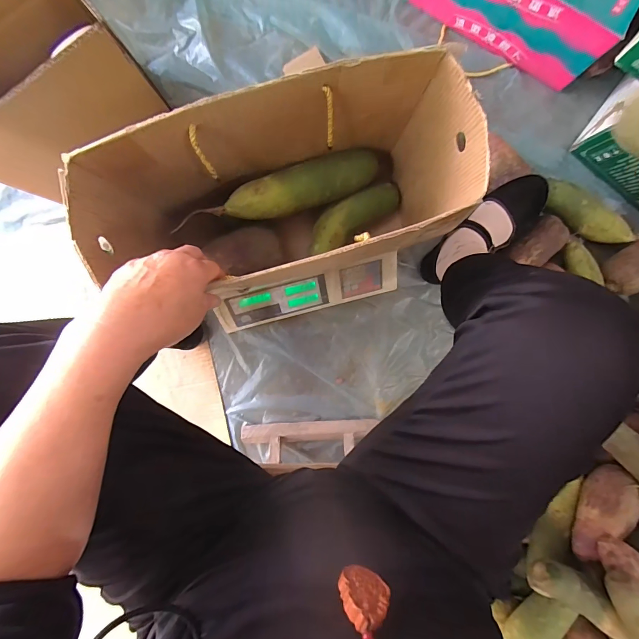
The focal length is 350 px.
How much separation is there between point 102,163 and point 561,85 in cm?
78.9

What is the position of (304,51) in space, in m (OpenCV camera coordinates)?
(-0.029, -0.495, 0.652)

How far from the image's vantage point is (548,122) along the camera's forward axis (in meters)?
0.69

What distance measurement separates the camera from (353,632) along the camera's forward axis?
0.694 ft

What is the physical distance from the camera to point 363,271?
0.63m

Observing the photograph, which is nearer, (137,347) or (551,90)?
(137,347)

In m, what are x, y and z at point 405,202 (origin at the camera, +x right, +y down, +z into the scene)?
(0.130, -0.176, 0.533)

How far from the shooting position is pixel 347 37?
2.131 feet

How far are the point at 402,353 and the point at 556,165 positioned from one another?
474 mm

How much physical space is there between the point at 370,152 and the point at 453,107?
16.2 centimetres

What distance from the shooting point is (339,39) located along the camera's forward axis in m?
0.65

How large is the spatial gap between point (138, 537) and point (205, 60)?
0.74 meters

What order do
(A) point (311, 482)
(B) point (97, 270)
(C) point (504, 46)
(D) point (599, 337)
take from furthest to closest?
(C) point (504, 46) → (A) point (311, 482) → (B) point (97, 270) → (D) point (599, 337)

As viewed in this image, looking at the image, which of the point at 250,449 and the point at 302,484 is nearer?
the point at 302,484

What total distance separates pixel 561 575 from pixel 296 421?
1.602ft

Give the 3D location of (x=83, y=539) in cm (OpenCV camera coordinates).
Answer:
(-16.9, 15.8, 25.4)

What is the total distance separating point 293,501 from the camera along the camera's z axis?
1.185 ft

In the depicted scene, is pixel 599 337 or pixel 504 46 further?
pixel 504 46

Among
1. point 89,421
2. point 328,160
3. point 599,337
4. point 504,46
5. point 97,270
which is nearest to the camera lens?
point 89,421

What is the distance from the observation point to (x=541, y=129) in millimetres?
695

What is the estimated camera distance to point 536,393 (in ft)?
0.88

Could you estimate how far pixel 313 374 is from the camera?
0.70 m

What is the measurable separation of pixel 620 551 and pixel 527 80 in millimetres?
833
